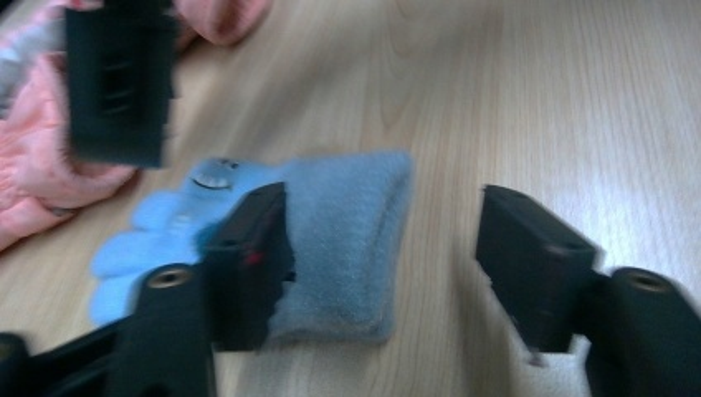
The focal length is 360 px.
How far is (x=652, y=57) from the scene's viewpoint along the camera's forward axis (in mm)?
138

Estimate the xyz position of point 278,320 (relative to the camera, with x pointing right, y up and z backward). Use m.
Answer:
(-0.024, -0.040, -0.118)

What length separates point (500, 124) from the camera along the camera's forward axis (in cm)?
14.3

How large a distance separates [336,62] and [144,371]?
17.5cm

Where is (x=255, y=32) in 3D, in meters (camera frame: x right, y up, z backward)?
(-0.062, 0.108, -0.232)

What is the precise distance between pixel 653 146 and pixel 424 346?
0.10 metres

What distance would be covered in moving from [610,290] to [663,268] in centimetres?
5.8

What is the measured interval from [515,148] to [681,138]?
5.1cm

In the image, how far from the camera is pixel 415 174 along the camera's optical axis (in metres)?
0.14

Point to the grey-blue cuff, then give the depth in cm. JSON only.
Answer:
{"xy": [348, 248], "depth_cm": 11.8}

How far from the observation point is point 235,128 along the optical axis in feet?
0.62

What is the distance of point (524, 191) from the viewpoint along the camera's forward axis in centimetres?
12.6

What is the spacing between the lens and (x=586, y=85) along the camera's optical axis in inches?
5.52

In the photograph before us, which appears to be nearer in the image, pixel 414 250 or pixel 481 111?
pixel 414 250

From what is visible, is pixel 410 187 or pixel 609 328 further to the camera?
pixel 410 187

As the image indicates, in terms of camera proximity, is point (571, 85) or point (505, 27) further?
point (505, 27)

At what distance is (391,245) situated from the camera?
121 millimetres

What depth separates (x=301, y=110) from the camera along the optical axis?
18.1 cm
